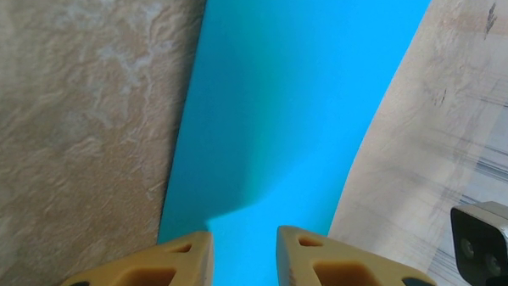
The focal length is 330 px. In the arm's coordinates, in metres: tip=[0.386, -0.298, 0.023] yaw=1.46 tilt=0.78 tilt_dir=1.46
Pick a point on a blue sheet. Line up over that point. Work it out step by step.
Blue sheet: at (318, 2)
Where the gripper would land: (230, 233)
Gap right in the image ≈ 0.029 m
Gap up in the image ≈ 0.063 m
Image right, in the arm's axes = (cos(yaw), sin(yaw)) = (cos(1.46), sin(1.46)) = (0.111, 0.994)
Image up, in the arm's axes = (-sin(yaw), cos(yaw)) = (-0.994, 0.111)
Move = gap right × image right + gap up × image up = 0.029 × (0.111, 0.994) + 0.063 × (-0.994, 0.111) = (-0.059, 0.036) m
Goal = tip + move = (0.386, -0.298) + (-0.059, 0.036) = (0.327, -0.262) m
Distance to move = √((-0.059)² + 0.036²) = 0.069 m
Lined up to begin with (within 0.02 m)? 0.069 ≥ 0.02, so no
